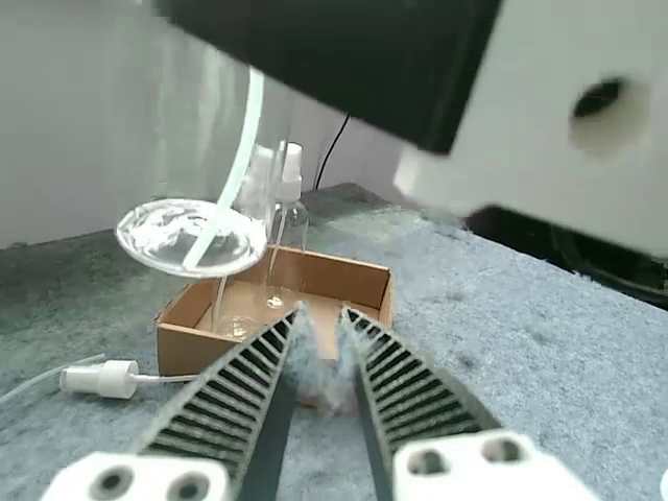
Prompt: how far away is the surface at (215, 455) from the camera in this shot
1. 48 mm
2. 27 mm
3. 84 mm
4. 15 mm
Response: 3

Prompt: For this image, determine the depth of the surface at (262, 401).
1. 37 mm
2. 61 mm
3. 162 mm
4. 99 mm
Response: 4

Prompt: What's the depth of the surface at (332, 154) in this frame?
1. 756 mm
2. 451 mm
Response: 1

